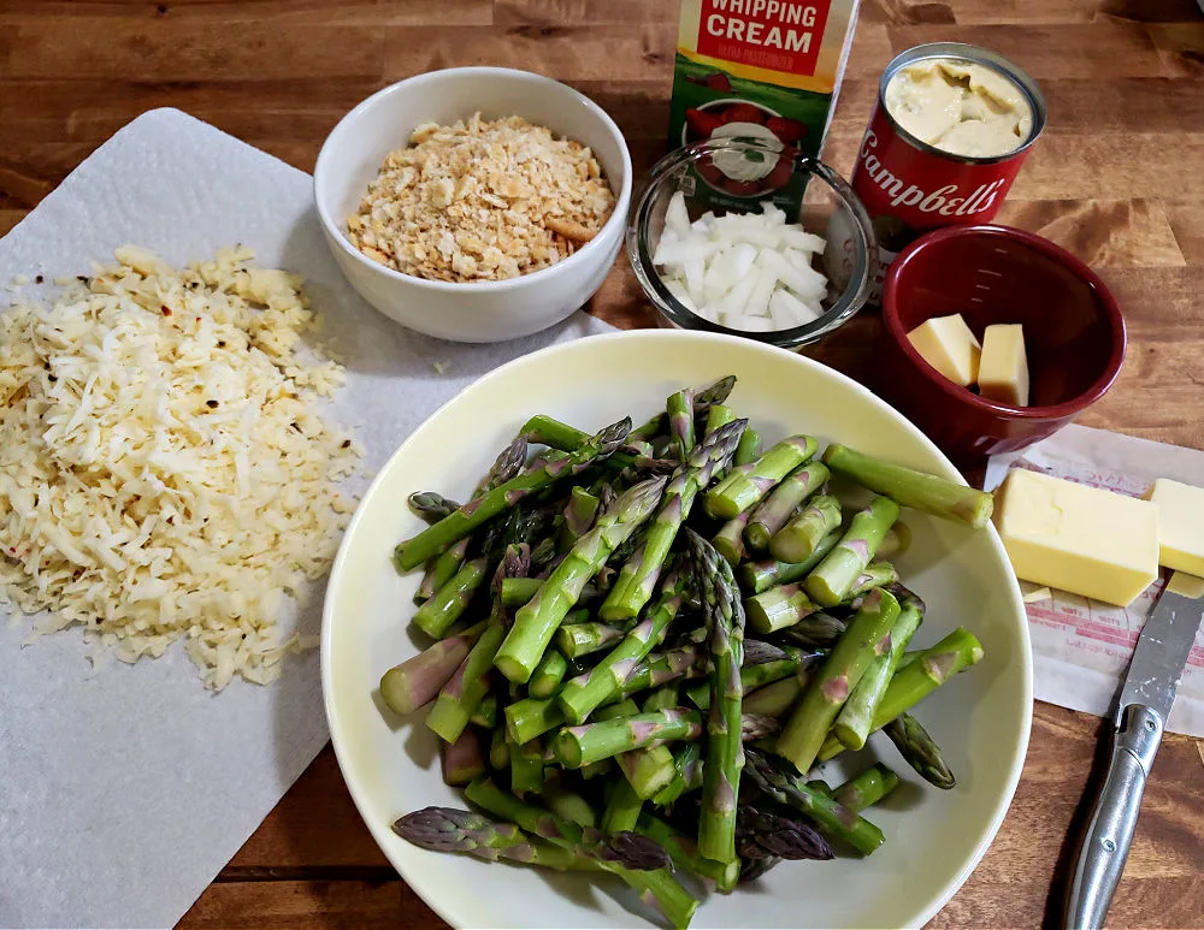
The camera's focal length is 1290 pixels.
the red bowl @ (981, 302) breadth (centimetres)	9.1
the asparagus spear @ (720, 702) length (centimetres)	9.4
the red bowl @ (981, 302) ↔ the asparagus spear @ (720, 702) distance (centimetres)	21.1
the campbell's soup can @ (944, 143) depth from viewpoint (centimetres)	47.8
